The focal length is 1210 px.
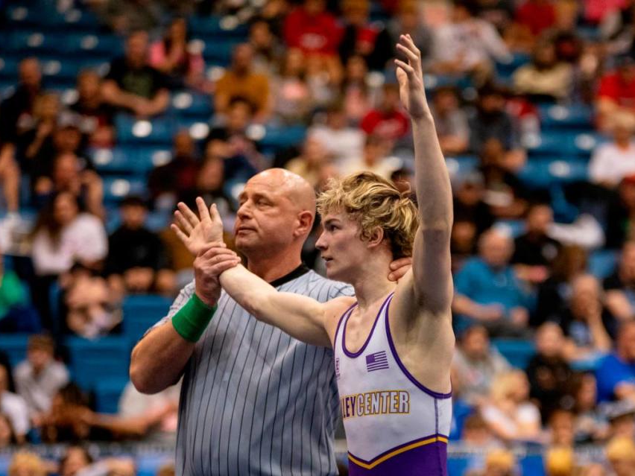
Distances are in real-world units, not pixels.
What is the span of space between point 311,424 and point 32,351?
5513mm

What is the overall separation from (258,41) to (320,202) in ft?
34.2

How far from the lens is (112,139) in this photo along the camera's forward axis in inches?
528

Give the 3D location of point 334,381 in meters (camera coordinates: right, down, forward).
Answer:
(0.06, 0.55, 4.68)

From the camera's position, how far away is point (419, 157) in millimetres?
3654

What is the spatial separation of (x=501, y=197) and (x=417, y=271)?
9047mm

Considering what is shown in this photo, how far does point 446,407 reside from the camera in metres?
3.94

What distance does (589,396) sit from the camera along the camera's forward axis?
9.71m

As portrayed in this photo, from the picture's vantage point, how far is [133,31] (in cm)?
1531

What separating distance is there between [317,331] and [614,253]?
8.73m

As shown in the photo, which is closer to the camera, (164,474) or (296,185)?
(296,185)

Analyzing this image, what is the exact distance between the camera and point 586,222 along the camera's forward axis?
498 inches

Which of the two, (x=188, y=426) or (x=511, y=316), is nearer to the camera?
(x=188, y=426)

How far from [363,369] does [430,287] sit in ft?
1.40

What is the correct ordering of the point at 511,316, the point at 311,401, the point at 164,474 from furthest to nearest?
the point at 511,316
the point at 164,474
the point at 311,401

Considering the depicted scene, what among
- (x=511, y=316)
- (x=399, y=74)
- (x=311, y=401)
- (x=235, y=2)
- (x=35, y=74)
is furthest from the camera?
(x=235, y=2)

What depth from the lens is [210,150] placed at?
483 inches

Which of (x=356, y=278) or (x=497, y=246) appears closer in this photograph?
(x=356, y=278)

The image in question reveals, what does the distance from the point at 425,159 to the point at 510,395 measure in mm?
6092

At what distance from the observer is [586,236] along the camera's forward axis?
1256cm

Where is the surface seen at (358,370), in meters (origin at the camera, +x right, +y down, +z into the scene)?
(0.14, 0.44, 4.01)

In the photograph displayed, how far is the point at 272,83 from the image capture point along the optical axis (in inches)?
556

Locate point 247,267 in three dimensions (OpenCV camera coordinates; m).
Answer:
(-0.30, 0.13, 5.25)
